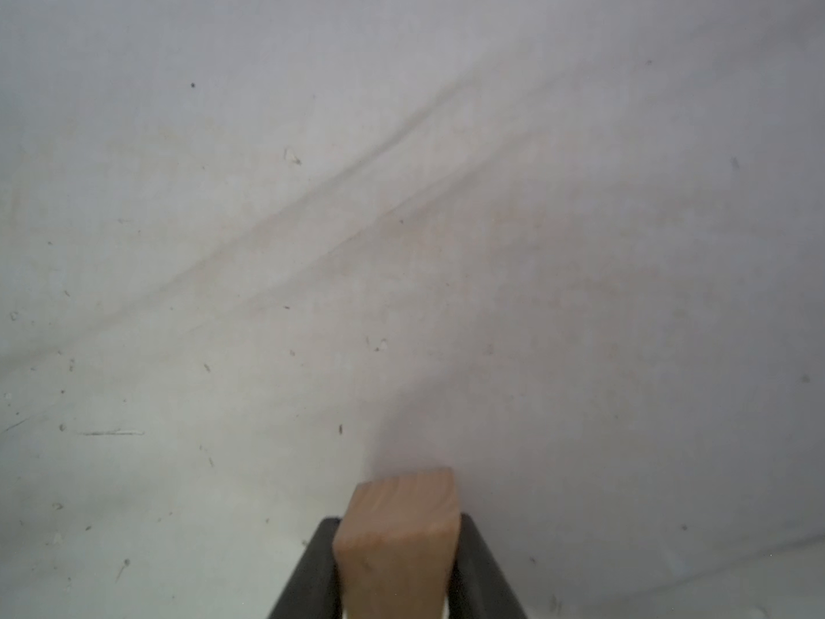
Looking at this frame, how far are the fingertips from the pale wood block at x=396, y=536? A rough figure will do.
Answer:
Estimated at 2cm.
